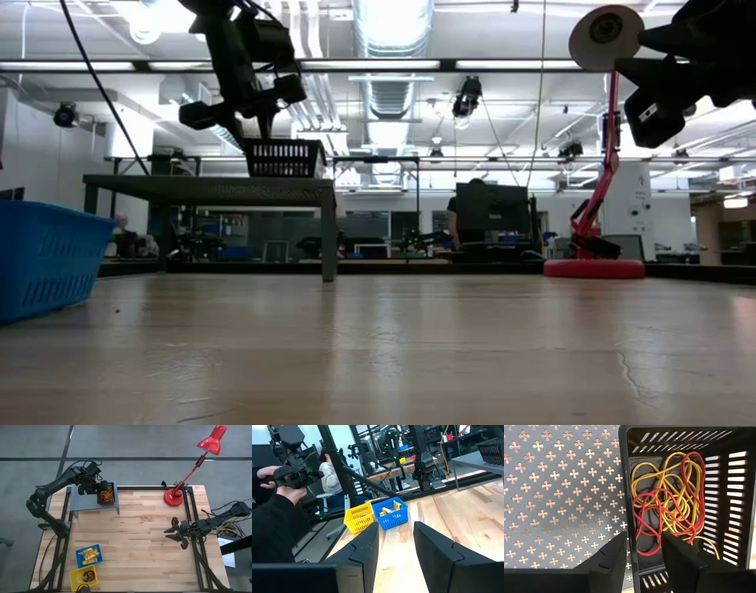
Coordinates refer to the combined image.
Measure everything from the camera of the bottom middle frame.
From the end effector fingertips to the blue bin seen at (392, 514) it is 42.2 cm.
